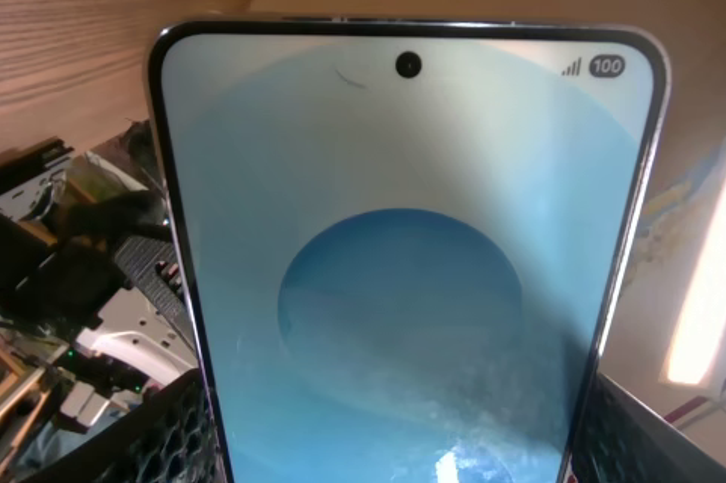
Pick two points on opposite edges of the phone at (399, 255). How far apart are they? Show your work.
True size ≈ 7.0 cm
Endpoints: (178, 255), (625, 255)
Apparent size = 625 - 178 = 447 px
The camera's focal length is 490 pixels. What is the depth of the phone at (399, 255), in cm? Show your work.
Distance from the camera = focal length * true size / apparent size = 490 * 7.0 / 447 = 7.7 cm
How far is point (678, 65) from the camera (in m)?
0.790
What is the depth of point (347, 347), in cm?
8.4
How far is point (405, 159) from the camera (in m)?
0.071
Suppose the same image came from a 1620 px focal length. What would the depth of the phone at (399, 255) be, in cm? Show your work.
Distance from the camera = focal length * true size / apparent size = 1620 * 7.0 / 447 = 25.4 cm
